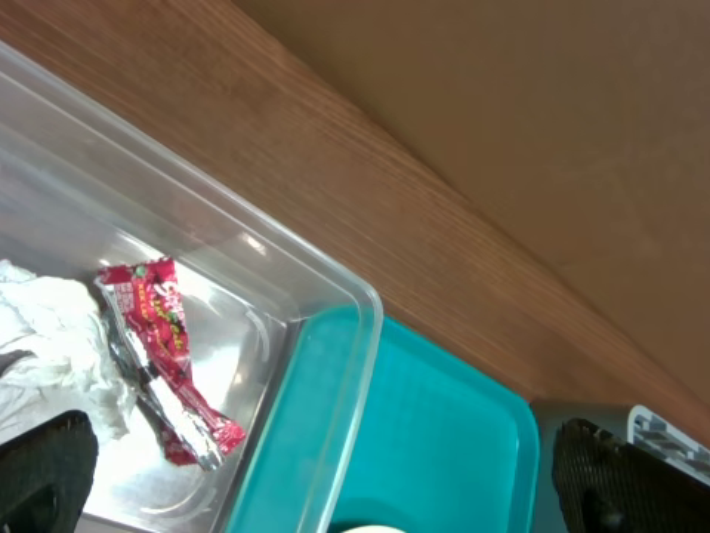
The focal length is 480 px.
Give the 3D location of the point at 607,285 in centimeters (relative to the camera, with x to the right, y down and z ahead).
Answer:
(30.8, 2.3, 60.4)

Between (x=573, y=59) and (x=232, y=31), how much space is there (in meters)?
0.276

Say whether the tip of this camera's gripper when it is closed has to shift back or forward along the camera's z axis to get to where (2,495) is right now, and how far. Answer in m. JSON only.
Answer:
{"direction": "back", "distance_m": 0.029}

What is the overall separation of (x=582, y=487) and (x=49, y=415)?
27.0 centimetres

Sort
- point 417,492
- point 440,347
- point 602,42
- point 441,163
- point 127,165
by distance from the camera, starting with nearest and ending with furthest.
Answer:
point 127,165, point 602,42, point 417,492, point 440,347, point 441,163

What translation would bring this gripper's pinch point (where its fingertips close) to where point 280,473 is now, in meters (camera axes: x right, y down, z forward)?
(-0.042, 0.100, 0.214)

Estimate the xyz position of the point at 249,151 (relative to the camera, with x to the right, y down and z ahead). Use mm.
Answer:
(-88, -95, 393)

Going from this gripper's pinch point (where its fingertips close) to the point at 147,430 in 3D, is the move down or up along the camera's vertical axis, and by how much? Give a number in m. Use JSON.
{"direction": "down", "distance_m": 0.067}

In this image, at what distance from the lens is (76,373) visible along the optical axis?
0.862ft

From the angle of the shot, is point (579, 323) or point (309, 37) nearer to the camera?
point (309, 37)

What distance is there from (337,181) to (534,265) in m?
0.293

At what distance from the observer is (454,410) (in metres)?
0.460

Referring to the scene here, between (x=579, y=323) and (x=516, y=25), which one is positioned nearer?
(x=516, y=25)

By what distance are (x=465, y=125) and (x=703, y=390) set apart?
1.981 feet

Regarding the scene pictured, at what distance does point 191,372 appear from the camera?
0.317 m

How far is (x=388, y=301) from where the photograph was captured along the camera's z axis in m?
0.447

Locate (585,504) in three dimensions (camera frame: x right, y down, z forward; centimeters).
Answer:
(4.1, 4.2, 8.7)

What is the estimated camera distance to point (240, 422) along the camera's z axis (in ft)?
1.081

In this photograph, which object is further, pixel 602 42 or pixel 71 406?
pixel 602 42

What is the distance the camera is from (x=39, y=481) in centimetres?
7.4

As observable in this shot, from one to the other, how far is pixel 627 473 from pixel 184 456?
0.272m

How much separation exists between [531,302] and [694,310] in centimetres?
19.5

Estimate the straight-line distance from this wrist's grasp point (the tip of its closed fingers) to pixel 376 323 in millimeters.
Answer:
201

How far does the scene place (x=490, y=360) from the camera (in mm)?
513

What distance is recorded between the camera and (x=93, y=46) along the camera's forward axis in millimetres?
335

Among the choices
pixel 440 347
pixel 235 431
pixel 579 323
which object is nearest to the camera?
pixel 235 431

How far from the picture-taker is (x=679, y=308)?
59.9 cm
